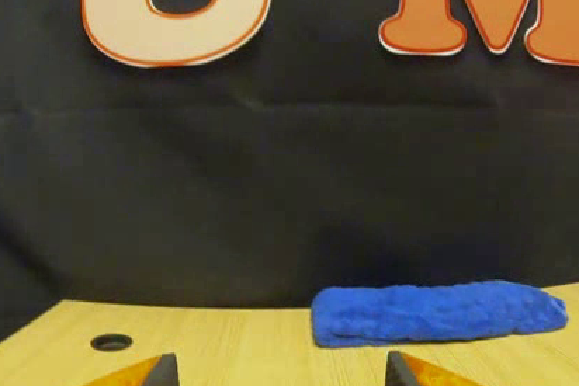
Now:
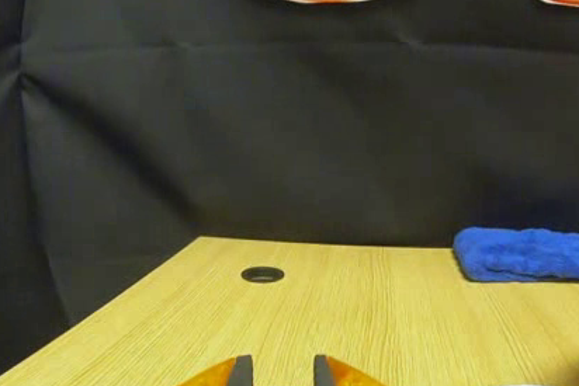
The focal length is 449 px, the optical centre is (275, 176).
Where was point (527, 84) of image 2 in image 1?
[377, 141]
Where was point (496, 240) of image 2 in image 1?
[350, 303]
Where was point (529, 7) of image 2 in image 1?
[379, 58]
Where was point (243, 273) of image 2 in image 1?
[94, 340]
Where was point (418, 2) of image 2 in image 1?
[259, 60]
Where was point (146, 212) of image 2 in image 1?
[8, 277]
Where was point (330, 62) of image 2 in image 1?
[169, 126]
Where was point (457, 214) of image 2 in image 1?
[315, 274]
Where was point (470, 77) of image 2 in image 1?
[313, 137]
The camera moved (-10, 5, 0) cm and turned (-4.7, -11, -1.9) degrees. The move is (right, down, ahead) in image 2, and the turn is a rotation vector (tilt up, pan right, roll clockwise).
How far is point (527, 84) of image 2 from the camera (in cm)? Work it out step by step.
Match in image 1: (377, 141)
Lens distortion: too large to triangulate
Estimated depth ≈ 53.5 cm
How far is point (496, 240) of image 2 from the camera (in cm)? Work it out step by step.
Match in image 1: (350, 303)
Lens distortion: too large to triangulate
Estimated depth ≈ 57.6 cm
